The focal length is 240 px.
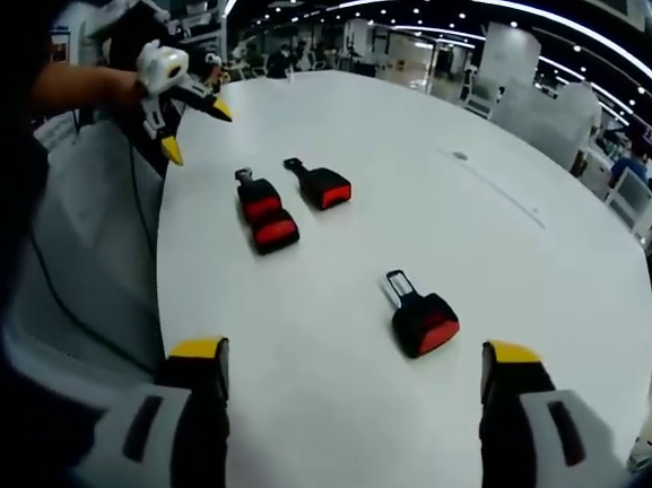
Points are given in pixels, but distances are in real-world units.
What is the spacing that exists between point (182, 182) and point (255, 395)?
381 mm

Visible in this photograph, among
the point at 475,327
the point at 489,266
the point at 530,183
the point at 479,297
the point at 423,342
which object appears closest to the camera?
the point at 423,342

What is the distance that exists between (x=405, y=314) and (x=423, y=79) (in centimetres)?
510.2

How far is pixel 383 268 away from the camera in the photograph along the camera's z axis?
0.251 m

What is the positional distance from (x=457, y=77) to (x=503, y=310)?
475.0cm

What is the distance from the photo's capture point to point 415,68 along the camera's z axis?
3566 mm

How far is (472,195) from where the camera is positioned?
0.353 meters

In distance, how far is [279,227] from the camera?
0.253m

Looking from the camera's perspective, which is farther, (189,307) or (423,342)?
(189,307)

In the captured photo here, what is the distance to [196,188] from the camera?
1.185 feet

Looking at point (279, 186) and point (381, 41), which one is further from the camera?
point (381, 41)

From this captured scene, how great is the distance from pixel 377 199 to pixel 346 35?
17.816ft

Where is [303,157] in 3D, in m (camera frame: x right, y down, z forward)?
(-0.044, -0.160, 0.423)

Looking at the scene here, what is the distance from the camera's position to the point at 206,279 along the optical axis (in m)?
0.239

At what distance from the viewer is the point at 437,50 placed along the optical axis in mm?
2994

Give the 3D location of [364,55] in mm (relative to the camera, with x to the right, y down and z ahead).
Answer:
(732, -4018, 3894)

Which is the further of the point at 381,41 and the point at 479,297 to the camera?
the point at 381,41

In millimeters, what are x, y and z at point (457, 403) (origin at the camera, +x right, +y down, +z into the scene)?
(109, 140, 148)

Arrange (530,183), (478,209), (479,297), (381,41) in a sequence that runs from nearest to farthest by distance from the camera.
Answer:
(479,297) < (478,209) < (530,183) < (381,41)

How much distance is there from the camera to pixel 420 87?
3.754 meters

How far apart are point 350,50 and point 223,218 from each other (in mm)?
5431

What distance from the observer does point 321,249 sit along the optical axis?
0.884 ft

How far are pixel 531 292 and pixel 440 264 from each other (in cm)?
14.1
